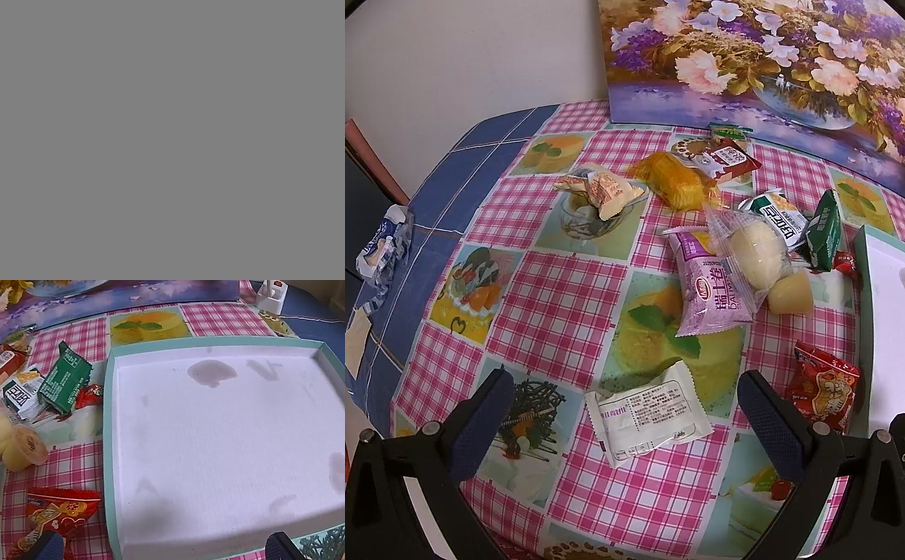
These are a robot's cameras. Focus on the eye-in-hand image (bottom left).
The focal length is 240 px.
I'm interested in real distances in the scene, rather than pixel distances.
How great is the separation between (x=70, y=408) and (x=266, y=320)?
0.336m

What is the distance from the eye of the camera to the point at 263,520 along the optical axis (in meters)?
0.180

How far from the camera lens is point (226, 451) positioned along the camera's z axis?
0.219m

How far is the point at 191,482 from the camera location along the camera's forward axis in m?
0.202

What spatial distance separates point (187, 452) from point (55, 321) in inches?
13.49

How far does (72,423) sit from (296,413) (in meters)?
0.247

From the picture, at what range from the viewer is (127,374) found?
283mm

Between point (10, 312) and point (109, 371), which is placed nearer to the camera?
point (109, 371)

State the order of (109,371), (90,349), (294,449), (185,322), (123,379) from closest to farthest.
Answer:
(294,449)
(109,371)
(123,379)
(90,349)
(185,322)

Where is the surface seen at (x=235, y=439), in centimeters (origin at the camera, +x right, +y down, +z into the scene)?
(6.1, 1.8, 22.7)

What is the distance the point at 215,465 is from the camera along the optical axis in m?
0.212

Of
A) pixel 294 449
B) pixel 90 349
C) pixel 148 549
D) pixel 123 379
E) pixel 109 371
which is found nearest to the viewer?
pixel 148 549

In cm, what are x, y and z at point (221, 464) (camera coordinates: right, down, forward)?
(4.4, 3.9, 21.2)

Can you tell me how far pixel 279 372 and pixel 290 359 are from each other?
43 millimetres

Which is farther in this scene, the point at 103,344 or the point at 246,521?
the point at 103,344

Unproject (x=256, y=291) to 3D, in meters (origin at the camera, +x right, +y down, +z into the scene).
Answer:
(0.180, -0.285, 0.448)

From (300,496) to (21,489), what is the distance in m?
0.270

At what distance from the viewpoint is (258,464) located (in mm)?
211

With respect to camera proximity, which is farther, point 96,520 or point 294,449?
point 294,449

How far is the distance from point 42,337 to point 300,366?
1.335 ft

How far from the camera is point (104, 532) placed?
179 millimetres

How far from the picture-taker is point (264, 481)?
0.660ft

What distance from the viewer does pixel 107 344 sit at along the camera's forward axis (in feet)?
1.076
